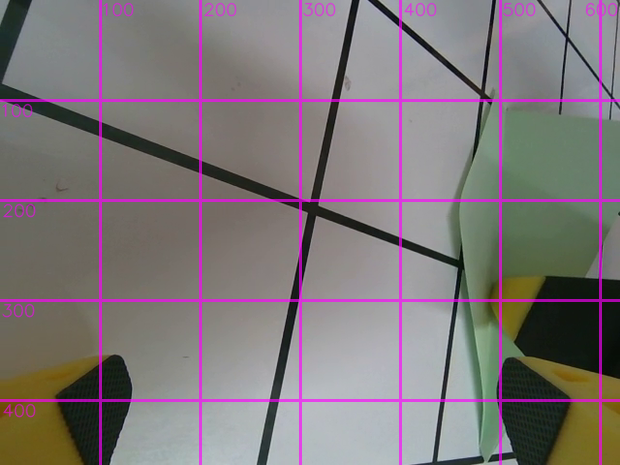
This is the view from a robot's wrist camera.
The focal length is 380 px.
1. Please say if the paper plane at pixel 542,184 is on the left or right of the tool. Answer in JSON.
{"estimate": "right"}
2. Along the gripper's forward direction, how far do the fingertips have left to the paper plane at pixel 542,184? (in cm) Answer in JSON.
{"estimate_cm": 15.1}
